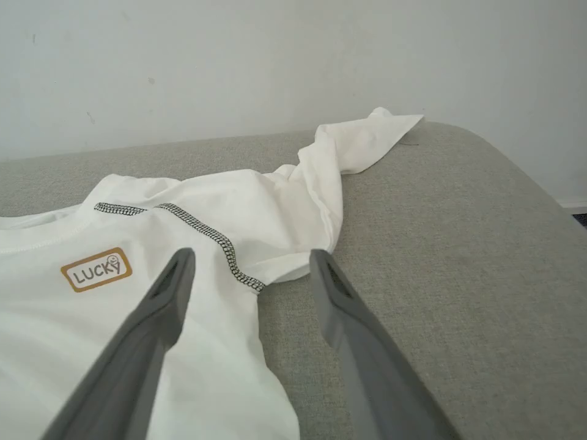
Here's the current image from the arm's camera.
The nearer to the camera, of point column 532, row 263 and point column 324, row 135, is point column 532, row 263.
The estimated distance from point column 425, row 256 to point column 379, row 173 is 10.7 cm.
Along the optical axis, point column 189, row 128 is offset behind point column 425, row 256 by 26.6 cm.
For point column 379, row 173 versus point column 548, row 90, closer to the camera is point column 379, row 173.
The camera is separated from point column 567, row 319 by 20.6 cm.
